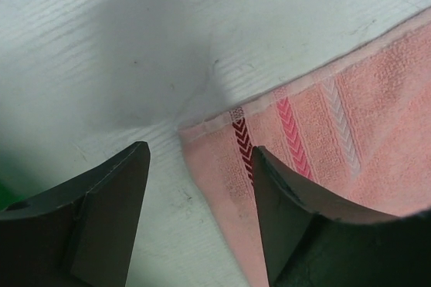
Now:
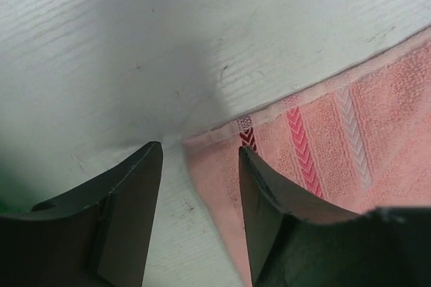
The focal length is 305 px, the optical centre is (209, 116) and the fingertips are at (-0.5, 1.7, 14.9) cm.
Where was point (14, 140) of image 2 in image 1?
[20, 133]
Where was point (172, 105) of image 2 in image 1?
[168, 97]
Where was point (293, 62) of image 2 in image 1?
[280, 55]
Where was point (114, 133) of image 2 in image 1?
[114, 124]
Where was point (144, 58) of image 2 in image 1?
[140, 53]
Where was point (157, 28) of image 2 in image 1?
[152, 26]
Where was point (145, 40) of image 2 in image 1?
[141, 37]
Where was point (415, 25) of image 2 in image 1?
[395, 18]
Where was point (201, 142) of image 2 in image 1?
[196, 132]
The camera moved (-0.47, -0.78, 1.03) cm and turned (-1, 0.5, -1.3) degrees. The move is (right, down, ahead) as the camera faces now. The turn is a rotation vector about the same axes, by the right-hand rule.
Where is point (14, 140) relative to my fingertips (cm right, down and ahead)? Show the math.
Match in image 1: (20, 133)
Lens distortion: small
Corrected for the turn = (20, 133) rotated by (1, -0.5, 1.3) degrees = (16, 123)
Disparity in y = 123 - 140 = -17 px
Pixels from centre = 123 - 116 = 7 px
Depth = (focal length * move down - pixels from centre * move ahead) / disparity = (305 * (-0.78) - 7 * 1.03) / (-17) = (-237.9 - 7.21) / (-17) = -245.11 / (-17) = 14.4 cm
Right of the camera = (x - centre x) * depth / focal length = (14 - 209) * 14.4 / 305 = -9.2 cm
Down from the camera = (y - centre y) * depth / focal length = (140 - 116) * 14.4 / 305 = 1.1 cm
Offset = (right, down, depth) - fingertips = (-9.2, 1.1, 14.4) - (-0.5, 1.7, 14.9) = (-8.7, -0.6, -0.5) cm
If I closed now, would that point be between the fingertips? no
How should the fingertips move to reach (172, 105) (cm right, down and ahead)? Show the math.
Match in image 1: (168, 97)
Lens distortion: small
Corrected for the turn = (168, 97) rotated by (1, -0.5, 1.3) degrees = (166, 91)
Disparity in y = 91 - 105 = -14 px
Pixels from centre = 91 - 116 = -25 px
Depth = (focal length * move down - pixels from centre * move ahead) / disparity = (305 * (-0.78) - (-25) * 1.03) / (-14) = (-237.9 - (-25.75)) / (-14) = -212.15 / (-14) = 15.2 cm
Right of the camera = (x - centre x) * depth / focal length = (172 - 209) * 15.2 / 305 = -1.8 cm
Down from the camera = (y - centre y) * depth / focal length = (105 - 116) * 15.2 / 305 = -0.5 cm
Offset = (right, down, depth) - fingertips = (-1.8, -0.5, 15.2) - (-0.5, 1.7, 14.9) = (-1.3, -2.2, 0.3) cm
If I closed now, would that point be between the fingertips? no
